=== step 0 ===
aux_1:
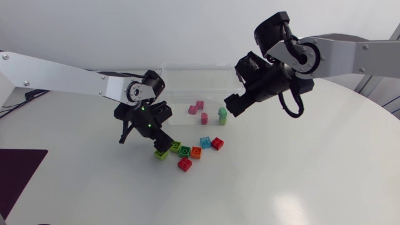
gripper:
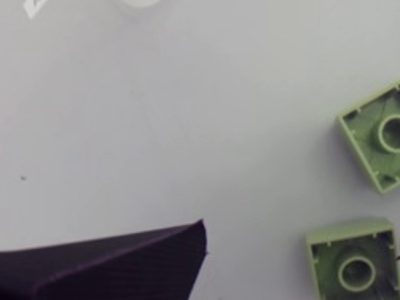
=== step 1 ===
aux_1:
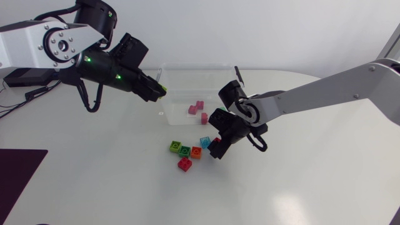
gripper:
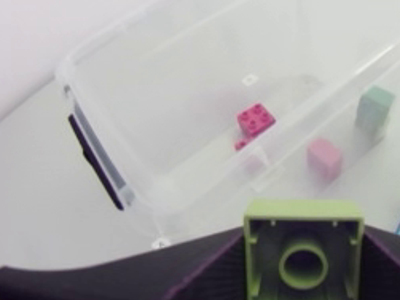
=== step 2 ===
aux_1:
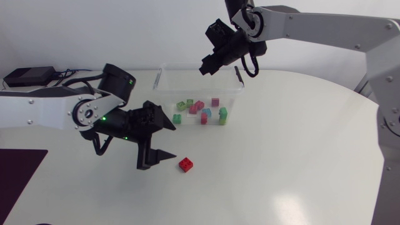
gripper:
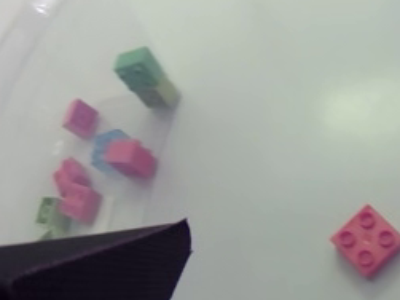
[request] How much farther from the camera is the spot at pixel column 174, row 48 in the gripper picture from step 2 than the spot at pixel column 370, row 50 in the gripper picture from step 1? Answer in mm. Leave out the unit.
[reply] 72
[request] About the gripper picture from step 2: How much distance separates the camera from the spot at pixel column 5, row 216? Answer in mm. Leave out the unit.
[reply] 180
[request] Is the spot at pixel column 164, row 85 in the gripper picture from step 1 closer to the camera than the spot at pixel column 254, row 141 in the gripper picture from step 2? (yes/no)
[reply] No
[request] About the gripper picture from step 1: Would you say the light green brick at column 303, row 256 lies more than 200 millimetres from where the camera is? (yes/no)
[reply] No
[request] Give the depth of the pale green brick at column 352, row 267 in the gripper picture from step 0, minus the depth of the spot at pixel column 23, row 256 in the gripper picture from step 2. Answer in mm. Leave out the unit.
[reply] 56
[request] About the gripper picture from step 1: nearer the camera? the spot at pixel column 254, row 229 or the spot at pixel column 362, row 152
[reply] spot at pixel column 254, row 229
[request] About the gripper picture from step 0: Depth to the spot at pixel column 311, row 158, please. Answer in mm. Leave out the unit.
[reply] 138
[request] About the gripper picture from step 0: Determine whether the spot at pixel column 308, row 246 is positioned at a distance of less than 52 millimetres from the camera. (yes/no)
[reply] No
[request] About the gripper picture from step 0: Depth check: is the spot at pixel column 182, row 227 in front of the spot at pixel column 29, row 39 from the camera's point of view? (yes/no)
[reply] Yes
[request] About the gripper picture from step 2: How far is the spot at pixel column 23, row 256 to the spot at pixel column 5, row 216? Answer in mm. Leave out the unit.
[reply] 144
